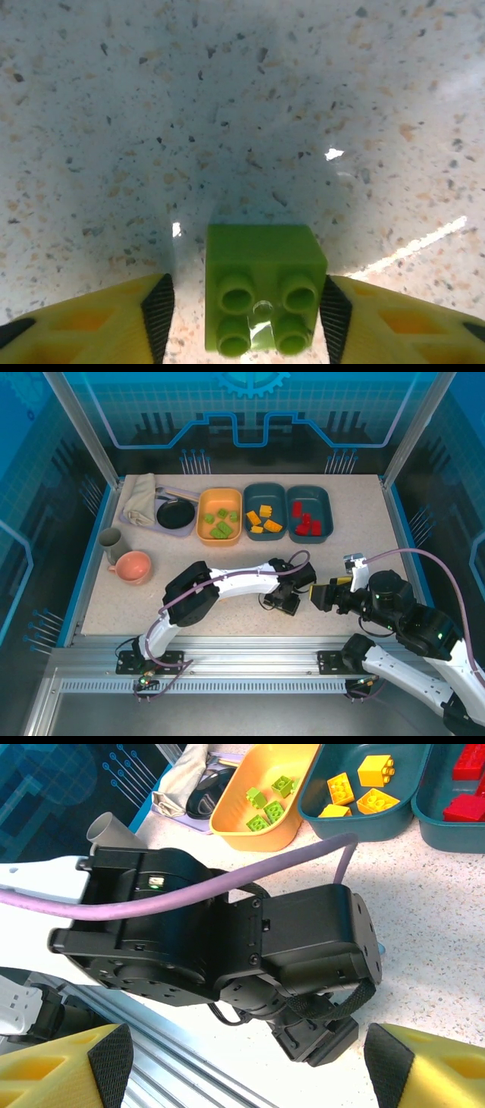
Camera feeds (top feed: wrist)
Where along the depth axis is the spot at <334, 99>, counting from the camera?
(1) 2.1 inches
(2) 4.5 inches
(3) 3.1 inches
3
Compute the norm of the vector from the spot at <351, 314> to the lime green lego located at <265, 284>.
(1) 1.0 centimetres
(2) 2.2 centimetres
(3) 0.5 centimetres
2
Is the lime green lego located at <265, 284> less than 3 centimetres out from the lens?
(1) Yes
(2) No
2
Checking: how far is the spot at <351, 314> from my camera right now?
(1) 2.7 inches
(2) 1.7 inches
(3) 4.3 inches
1
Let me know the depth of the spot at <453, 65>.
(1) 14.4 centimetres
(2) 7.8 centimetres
2
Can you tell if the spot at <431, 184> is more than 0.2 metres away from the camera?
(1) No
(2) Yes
1
